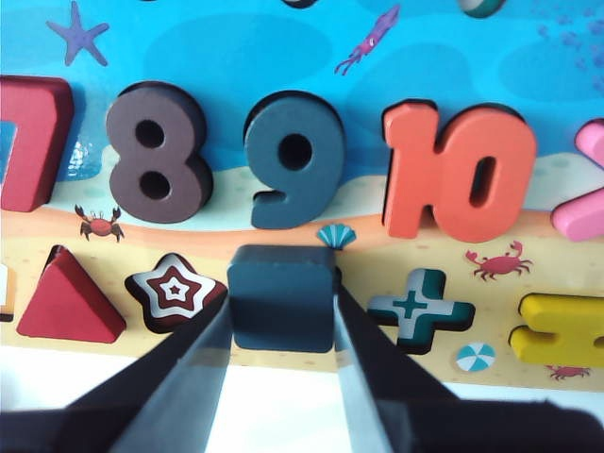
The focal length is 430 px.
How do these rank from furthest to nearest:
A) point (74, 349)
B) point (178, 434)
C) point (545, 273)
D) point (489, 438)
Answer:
point (74, 349) > point (545, 273) > point (178, 434) > point (489, 438)

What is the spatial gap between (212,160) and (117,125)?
1.03 inches

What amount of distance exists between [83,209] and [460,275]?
119 millimetres

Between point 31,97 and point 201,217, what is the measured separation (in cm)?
5.4

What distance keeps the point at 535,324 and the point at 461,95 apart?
75mm

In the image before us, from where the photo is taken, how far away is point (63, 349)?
158 millimetres

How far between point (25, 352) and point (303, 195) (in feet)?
0.422

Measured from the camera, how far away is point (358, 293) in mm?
141

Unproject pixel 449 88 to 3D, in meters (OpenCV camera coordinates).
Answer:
(0.037, -0.035, 0.112)

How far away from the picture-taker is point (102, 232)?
0.446 feet

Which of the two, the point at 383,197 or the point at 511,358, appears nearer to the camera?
the point at 383,197

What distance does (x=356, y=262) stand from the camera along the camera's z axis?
0.445 ft

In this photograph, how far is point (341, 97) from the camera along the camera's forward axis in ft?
0.374

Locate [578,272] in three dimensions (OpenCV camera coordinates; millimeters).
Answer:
(84, 15, 134)

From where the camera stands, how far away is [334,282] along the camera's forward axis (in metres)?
0.118

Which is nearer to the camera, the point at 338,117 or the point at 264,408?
the point at 338,117

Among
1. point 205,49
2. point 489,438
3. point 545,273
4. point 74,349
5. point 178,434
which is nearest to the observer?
point 489,438

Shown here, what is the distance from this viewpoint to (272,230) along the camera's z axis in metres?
0.132

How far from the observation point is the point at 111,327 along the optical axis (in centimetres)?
14.5

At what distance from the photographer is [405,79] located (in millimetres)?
111

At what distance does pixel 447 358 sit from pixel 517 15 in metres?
0.108

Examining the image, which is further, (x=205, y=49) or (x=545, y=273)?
(x=545, y=273)

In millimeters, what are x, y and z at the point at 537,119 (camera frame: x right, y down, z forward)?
(61, -28, 114)
